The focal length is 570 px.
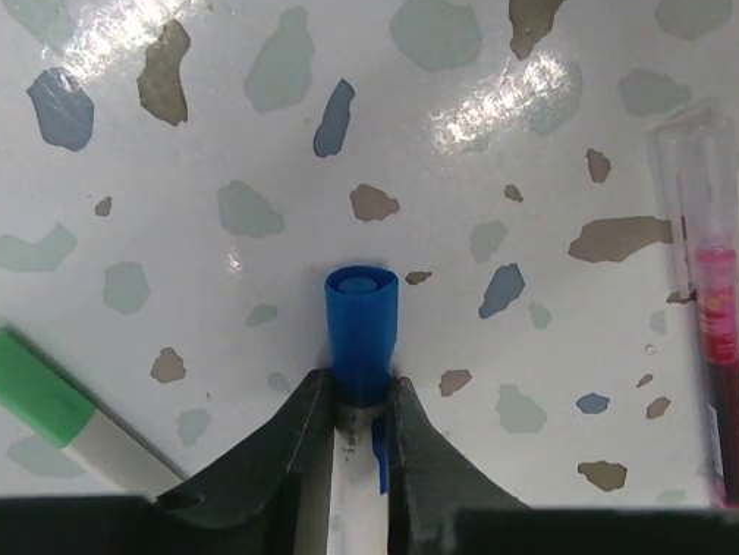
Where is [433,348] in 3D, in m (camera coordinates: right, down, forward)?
(0.017, 0.019, 0.148)

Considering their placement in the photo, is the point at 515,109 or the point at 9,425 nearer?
the point at 515,109

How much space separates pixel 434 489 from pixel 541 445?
10.3cm

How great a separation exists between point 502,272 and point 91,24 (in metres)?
0.101

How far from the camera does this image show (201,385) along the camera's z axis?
0.149 m

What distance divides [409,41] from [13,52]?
0.247 feet

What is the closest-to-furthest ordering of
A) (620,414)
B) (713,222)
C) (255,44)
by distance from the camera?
1. (255,44)
2. (713,222)
3. (620,414)

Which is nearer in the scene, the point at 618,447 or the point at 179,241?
the point at 179,241

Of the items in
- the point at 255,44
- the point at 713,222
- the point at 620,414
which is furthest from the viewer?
the point at 620,414

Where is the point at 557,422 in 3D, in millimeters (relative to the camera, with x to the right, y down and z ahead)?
(55, 42, 163)

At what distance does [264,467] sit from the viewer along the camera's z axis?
84mm

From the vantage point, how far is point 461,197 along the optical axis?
129mm

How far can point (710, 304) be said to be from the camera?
0.137 metres

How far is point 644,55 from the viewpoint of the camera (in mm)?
117

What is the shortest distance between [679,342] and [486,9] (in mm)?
102

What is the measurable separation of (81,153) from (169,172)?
1.8 centimetres

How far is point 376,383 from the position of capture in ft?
0.462

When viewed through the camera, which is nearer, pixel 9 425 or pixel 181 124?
pixel 181 124

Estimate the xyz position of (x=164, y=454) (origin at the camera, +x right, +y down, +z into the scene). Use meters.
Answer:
(-0.057, 0.049, 0.159)

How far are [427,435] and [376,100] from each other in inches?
2.65

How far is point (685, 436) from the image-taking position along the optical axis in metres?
0.169

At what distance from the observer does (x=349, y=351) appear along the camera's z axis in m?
0.134

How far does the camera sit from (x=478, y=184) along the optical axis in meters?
0.128
